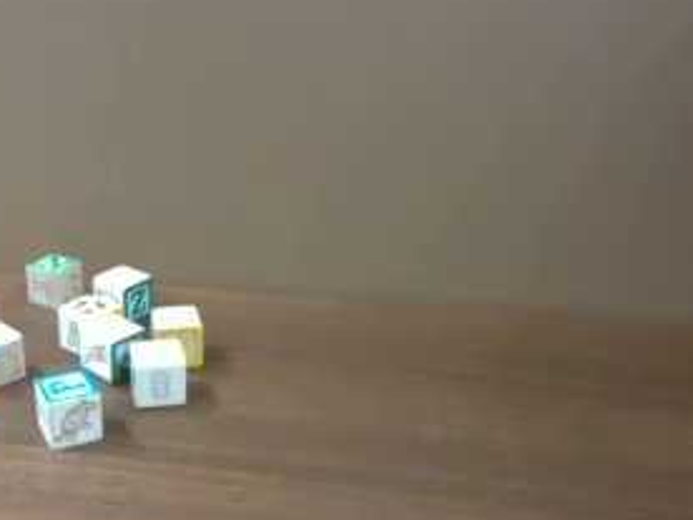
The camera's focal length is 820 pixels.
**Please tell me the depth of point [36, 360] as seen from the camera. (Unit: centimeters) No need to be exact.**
50

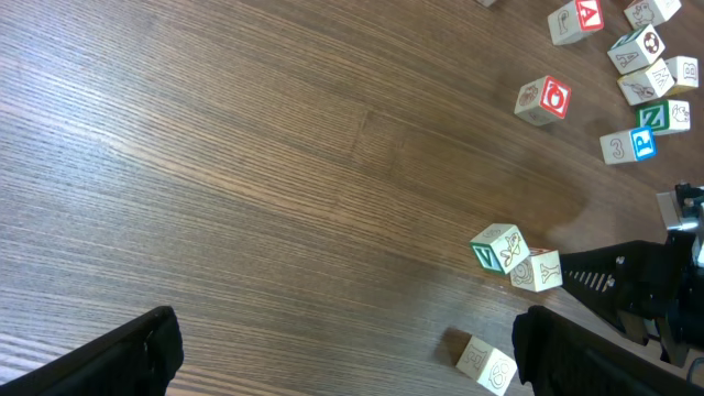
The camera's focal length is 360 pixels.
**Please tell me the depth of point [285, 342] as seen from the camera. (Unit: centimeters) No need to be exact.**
26

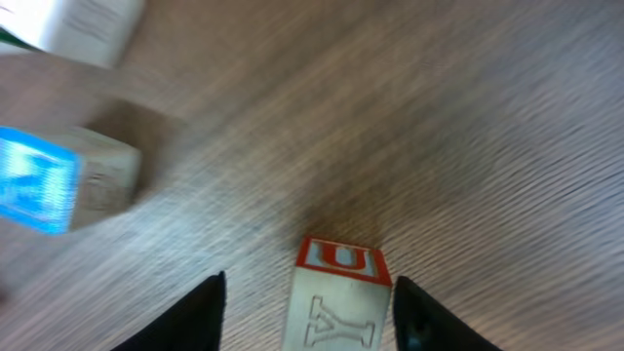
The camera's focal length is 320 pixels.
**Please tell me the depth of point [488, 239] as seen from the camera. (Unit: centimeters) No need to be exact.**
12

